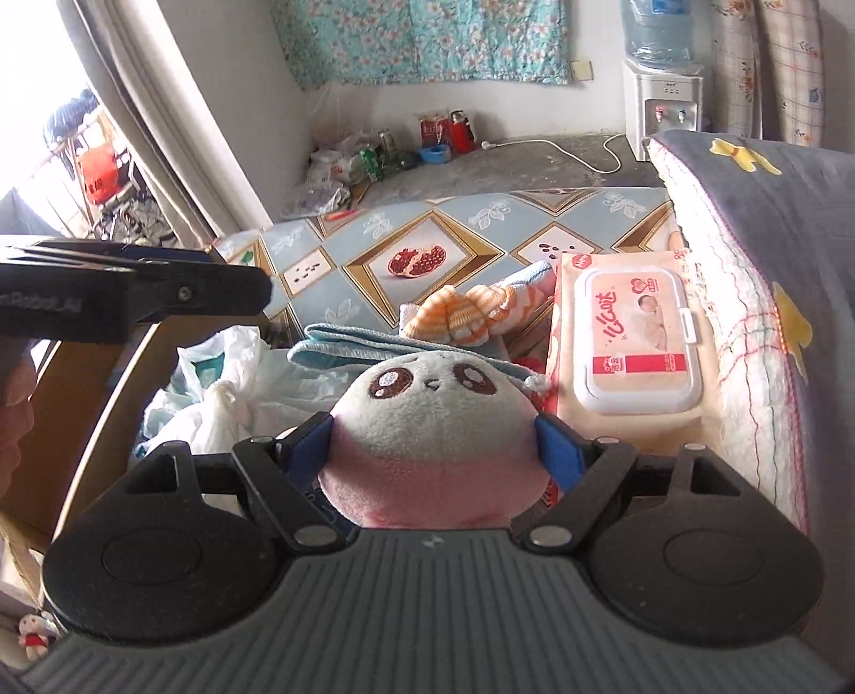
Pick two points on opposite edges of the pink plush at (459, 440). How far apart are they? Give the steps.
Real span ≈ 6.1 cm
Edges: (331, 440), (536, 440)
Span in the image = 536 − 331 = 205 px
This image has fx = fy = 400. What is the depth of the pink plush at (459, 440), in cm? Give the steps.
Depth = focal length × real span / span in the image = 400 × 6.1 / 205 = 11.9 cm
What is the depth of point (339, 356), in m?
0.241
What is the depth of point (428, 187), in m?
1.525
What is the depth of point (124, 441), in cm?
23.8
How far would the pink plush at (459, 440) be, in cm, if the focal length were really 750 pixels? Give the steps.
Depth = focal length × real span / span in the image = 750 × 6.1 / 205 = 22.3 cm
